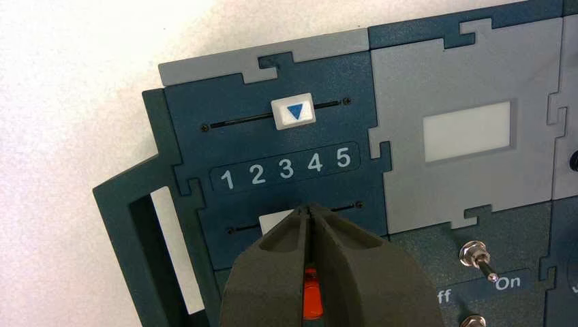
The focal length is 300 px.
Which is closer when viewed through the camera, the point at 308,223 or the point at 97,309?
the point at 308,223

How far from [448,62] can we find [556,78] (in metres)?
0.06

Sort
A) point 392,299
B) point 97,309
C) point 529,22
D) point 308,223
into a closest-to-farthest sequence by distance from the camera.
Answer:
point 392,299
point 308,223
point 529,22
point 97,309

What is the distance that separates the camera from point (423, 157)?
0.518 ft

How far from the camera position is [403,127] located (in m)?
0.15

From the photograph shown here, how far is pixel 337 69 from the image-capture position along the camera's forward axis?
142 millimetres

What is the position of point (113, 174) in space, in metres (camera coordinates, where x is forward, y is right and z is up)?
(0.230, -0.137, -0.008)

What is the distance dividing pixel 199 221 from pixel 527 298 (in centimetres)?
21.0

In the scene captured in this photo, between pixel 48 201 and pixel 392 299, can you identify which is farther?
pixel 48 201

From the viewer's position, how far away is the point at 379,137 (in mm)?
153

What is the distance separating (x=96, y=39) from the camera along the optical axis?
206mm

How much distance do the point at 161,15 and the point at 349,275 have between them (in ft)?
0.70

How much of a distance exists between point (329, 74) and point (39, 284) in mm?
291

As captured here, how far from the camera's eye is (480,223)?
17.1cm

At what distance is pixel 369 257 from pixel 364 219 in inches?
3.23

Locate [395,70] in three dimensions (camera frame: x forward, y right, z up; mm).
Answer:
(145, 53, 47)

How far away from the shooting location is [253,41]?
216mm

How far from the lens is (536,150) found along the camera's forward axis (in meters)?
0.16

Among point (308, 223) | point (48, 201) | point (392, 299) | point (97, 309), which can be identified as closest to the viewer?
point (392, 299)

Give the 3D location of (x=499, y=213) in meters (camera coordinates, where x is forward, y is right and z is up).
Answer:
(0.170, 0.123, -0.028)

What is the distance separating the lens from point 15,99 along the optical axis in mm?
211

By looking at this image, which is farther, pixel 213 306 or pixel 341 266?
pixel 213 306

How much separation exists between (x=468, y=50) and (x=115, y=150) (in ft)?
0.79
